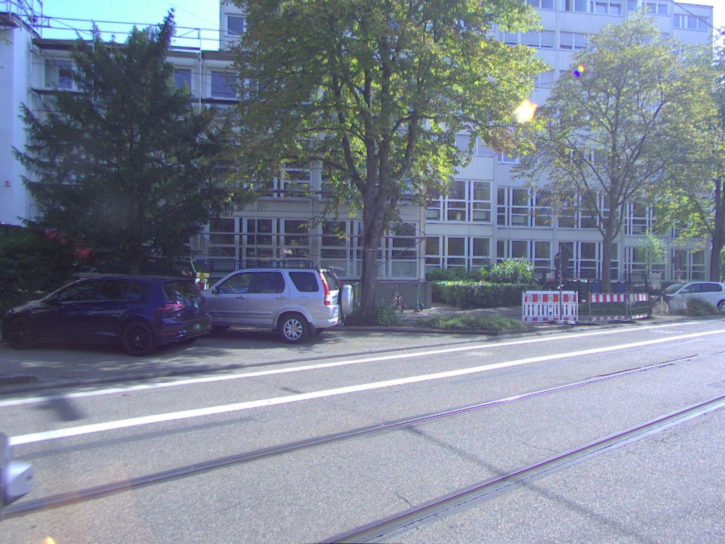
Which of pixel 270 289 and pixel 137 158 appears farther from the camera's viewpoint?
pixel 137 158

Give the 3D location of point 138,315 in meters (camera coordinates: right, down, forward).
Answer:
(-4.11, 0.77, 8.11)

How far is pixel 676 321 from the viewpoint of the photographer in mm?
15121

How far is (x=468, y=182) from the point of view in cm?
3087

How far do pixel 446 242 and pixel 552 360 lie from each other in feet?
95.1

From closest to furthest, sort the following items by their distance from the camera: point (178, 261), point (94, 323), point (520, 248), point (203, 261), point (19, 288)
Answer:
1. point (19, 288)
2. point (94, 323)
3. point (178, 261)
4. point (203, 261)
5. point (520, 248)

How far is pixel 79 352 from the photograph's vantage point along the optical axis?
8176 mm

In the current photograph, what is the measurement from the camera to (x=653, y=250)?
3589 centimetres

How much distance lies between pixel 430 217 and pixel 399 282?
10.2 meters

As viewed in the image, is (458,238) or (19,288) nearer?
(19,288)

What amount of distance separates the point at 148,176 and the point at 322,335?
6.33 meters

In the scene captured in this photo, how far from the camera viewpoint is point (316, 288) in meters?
9.89

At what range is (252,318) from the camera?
33.2 ft

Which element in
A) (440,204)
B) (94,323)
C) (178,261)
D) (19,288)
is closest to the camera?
(19,288)

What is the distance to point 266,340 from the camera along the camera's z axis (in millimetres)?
9842

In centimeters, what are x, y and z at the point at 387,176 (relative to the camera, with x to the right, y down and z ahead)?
(68, -254, 1234)

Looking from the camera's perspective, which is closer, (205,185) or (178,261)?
(205,185)

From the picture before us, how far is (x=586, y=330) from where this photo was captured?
490 inches

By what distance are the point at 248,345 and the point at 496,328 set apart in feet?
21.2

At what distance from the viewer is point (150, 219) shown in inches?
499

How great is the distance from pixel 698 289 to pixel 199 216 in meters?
23.0

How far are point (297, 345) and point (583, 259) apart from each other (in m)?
30.7

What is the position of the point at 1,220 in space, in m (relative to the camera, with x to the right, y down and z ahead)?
(-1.14, -0.16, 1.40)
